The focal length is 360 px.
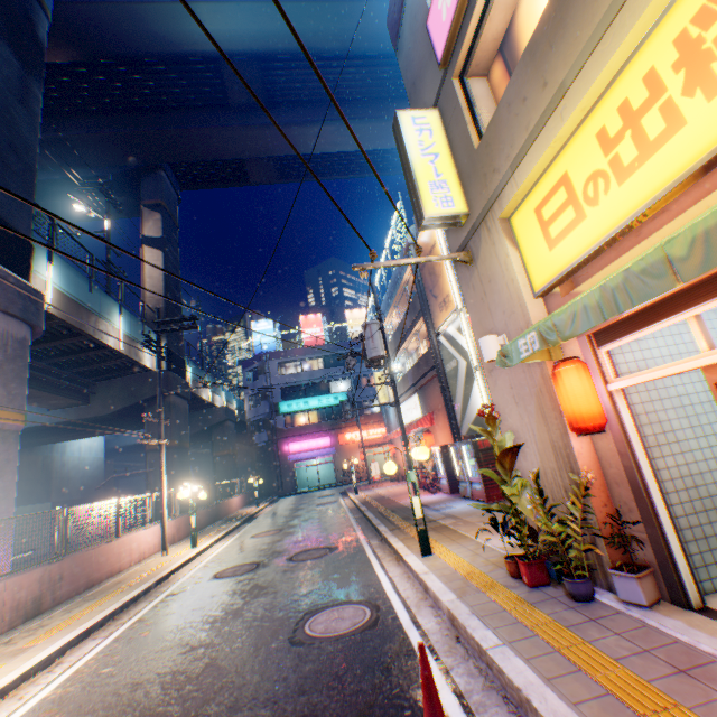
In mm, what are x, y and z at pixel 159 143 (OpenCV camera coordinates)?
(-13208, -14250, 23812)

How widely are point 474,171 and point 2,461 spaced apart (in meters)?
13.5

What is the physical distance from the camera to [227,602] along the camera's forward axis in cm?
743

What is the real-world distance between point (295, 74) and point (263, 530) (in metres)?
26.6

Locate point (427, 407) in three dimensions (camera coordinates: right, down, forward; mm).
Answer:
(3898, 2757, 20281)

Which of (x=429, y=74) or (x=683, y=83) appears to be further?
(x=429, y=74)

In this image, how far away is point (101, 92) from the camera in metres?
21.6

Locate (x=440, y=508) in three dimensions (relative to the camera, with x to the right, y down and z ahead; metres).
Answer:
(2.87, 5.21, 12.48)

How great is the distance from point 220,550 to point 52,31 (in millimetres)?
25161

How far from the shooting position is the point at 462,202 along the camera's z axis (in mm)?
6645

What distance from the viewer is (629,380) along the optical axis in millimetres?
4141

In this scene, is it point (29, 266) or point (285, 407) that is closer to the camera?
point (29, 266)

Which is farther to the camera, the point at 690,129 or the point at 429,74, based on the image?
the point at 429,74

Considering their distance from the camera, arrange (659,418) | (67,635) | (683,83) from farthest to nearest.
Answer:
1. (67,635)
2. (659,418)
3. (683,83)

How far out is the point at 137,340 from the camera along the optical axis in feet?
65.3

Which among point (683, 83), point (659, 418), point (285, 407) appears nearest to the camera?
point (683, 83)

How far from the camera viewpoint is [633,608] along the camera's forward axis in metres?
4.02

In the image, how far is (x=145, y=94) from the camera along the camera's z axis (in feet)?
73.0

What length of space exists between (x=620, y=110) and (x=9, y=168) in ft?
53.1

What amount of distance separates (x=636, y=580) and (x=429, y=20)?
941 cm

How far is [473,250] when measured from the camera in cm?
664

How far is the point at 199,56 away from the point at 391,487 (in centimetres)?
2696

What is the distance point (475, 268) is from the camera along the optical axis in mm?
6656
